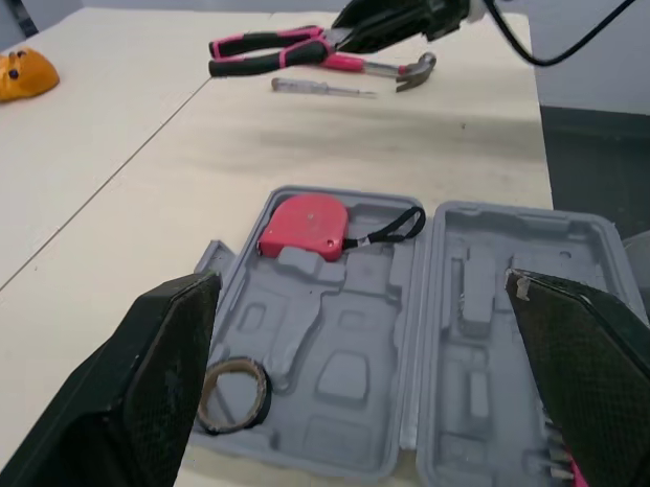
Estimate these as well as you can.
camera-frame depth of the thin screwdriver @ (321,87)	18.7 in.
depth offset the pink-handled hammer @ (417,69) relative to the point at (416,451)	10.6 in.
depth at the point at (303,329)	9.7 in.
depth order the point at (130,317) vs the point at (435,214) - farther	The point at (435,214).
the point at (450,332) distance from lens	9.4 in.
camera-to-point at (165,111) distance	19.1 in.
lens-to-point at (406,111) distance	17.0 in.
